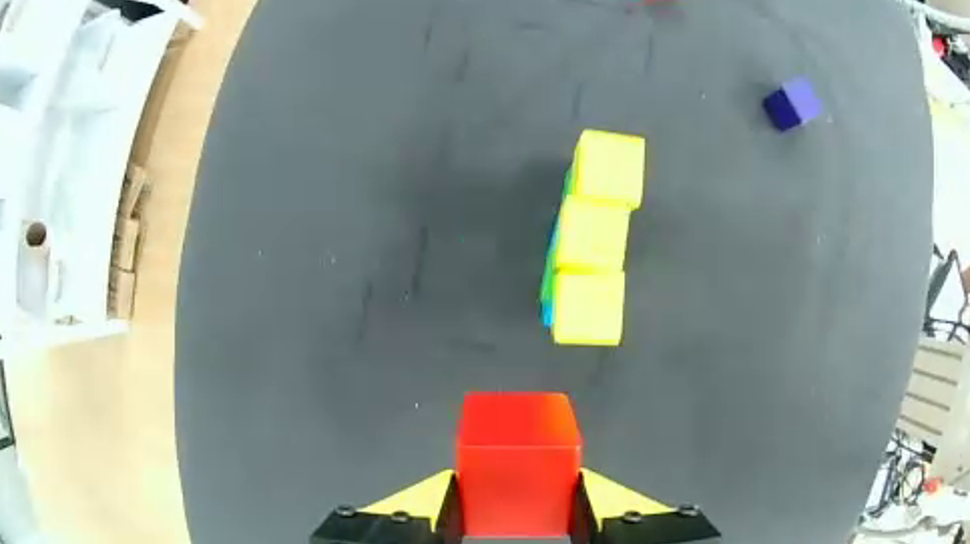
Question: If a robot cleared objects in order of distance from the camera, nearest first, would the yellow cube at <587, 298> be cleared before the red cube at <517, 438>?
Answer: no

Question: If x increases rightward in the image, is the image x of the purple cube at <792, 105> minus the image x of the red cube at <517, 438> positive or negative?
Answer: positive

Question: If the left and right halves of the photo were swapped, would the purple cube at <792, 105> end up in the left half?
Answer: yes

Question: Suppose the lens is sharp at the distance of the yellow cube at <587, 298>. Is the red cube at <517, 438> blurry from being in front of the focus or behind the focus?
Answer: in front of the focus

